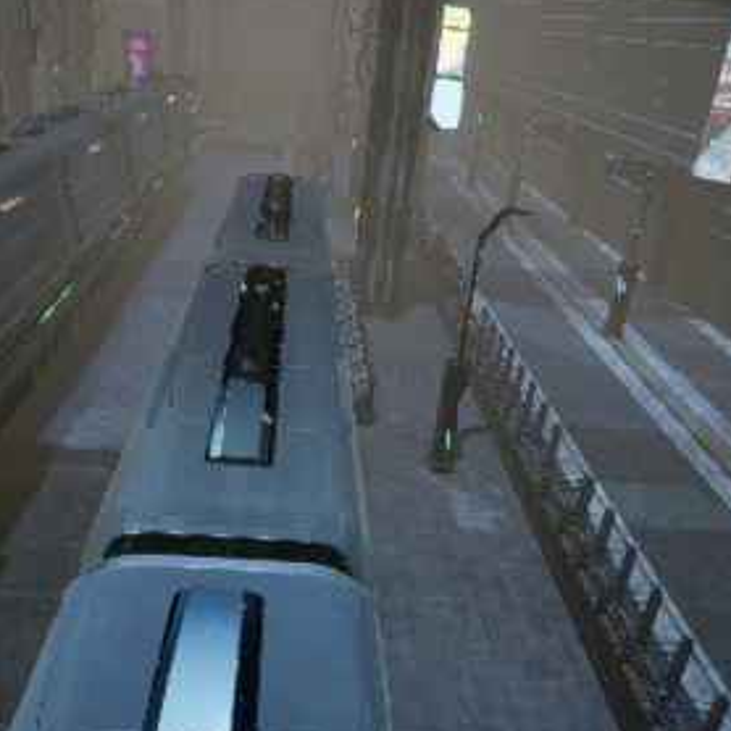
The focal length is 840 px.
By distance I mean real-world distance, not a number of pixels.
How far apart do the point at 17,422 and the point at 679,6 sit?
107 ft

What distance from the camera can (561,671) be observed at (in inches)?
494

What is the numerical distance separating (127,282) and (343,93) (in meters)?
41.1

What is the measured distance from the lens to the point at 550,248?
4148 cm

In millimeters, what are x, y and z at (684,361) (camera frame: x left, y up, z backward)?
(-10444, -30, -27712)

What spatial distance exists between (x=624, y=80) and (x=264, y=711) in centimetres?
4361

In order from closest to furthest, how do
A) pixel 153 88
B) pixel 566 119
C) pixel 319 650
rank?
pixel 319 650 → pixel 153 88 → pixel 566 119

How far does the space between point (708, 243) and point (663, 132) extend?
763 cm

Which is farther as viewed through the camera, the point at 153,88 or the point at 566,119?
the point at 566,119

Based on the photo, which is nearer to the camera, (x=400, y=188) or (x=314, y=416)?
(x=314, y=416)

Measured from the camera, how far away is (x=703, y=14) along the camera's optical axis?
3614 cm

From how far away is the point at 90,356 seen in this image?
25321mm

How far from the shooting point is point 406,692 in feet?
38.5

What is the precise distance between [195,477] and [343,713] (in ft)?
11.1

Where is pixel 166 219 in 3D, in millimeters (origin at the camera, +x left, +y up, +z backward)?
(9662, 6778, -42681)

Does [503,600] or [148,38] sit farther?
[148,38]

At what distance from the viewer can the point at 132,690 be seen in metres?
6.50

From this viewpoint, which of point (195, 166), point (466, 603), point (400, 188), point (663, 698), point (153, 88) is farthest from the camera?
point (195, 166)

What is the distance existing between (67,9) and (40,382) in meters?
26.8

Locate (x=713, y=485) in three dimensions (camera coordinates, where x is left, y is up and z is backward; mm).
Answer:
(-8136, -2871, -19352)

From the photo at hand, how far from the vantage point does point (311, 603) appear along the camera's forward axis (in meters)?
6.30

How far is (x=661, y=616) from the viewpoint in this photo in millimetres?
14217

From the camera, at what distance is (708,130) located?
34.7m
